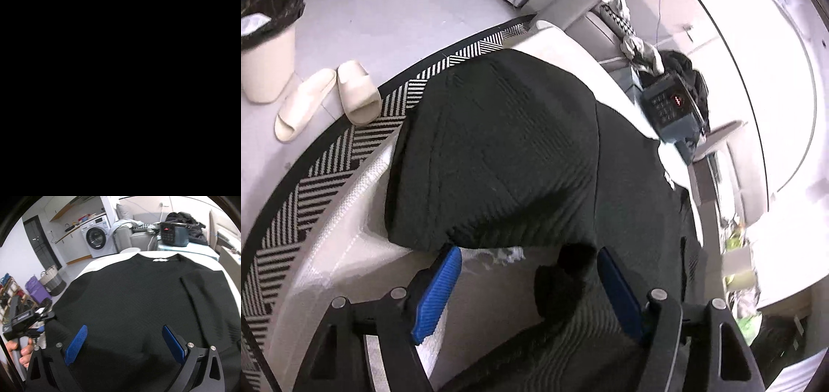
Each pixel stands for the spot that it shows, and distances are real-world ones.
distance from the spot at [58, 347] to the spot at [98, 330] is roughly 13.6cm
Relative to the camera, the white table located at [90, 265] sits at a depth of 49.2cm.
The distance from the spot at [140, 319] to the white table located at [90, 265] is 44.9cm.
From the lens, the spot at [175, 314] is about 17.6cm away.
